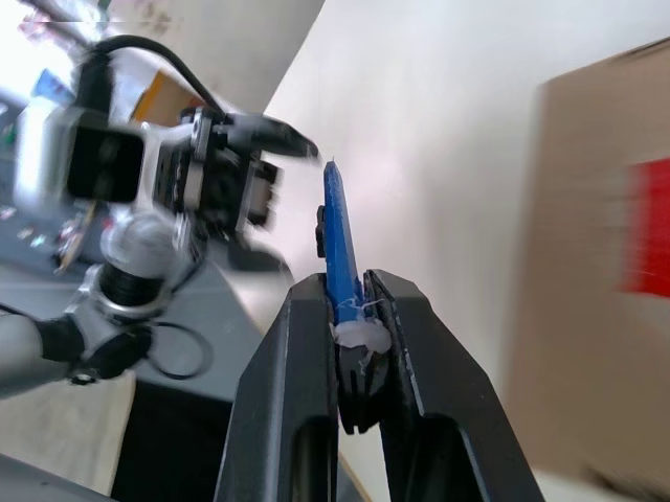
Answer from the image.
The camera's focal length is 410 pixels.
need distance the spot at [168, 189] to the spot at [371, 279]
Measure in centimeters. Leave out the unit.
15.4
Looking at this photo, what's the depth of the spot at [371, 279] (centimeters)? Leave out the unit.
9.2
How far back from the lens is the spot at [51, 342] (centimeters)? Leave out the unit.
31.0
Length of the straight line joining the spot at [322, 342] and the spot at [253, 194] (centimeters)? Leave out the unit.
17.1
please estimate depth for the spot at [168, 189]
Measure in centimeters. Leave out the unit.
21.1
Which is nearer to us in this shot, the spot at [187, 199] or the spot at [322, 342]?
spot at [322, 342]
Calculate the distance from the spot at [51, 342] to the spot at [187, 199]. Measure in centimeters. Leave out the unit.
19.5
